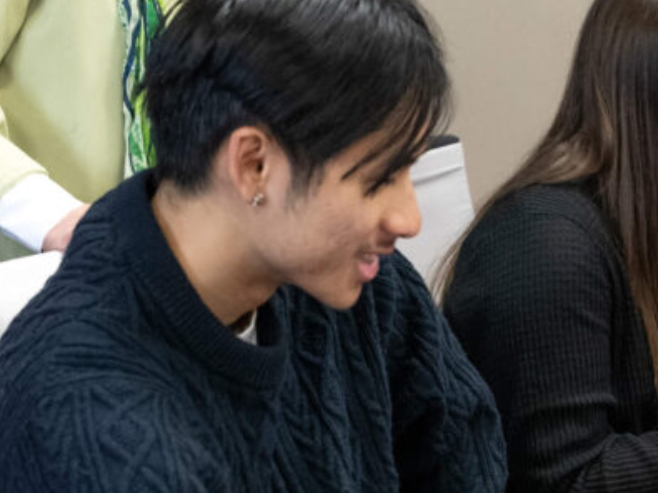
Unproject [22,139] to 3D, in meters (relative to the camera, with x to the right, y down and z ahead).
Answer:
(-0.34, -0.12, 1.88)

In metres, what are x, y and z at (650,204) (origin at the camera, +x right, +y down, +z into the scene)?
(0.34, -0.05, 1.79)

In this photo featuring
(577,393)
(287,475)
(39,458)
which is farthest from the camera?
(577,393)

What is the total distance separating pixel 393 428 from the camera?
4.74 feet

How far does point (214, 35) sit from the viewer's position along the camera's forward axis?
1.17m

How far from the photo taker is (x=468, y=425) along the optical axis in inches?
57.1

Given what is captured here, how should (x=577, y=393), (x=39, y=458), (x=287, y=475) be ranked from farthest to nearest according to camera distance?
(x=577, y=393)
(x=287, y=475)
(x=39, y=458)

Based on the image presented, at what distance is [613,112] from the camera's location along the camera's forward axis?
182 centimetres

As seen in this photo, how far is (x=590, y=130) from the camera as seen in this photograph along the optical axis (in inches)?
72.5

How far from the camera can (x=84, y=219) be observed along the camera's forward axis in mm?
1221

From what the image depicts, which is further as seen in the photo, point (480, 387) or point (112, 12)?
point (112, 12)

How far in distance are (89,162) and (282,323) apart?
0.66 meters

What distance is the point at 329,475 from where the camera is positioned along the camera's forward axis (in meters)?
1.28

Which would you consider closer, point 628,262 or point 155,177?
point 155,177

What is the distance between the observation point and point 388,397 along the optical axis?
54.2 inches

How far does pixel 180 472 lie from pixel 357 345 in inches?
12.9

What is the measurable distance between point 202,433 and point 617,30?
33.6 inches

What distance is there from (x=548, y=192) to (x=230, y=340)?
0.68 metres

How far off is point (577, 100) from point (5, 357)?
2.97ft

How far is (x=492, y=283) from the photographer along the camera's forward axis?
5.72ft

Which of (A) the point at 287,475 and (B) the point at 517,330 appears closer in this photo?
(A) the point at 287,475

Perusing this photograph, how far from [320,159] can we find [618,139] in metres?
0.73

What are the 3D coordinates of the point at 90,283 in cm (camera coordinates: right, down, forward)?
(-16, 3, 117)
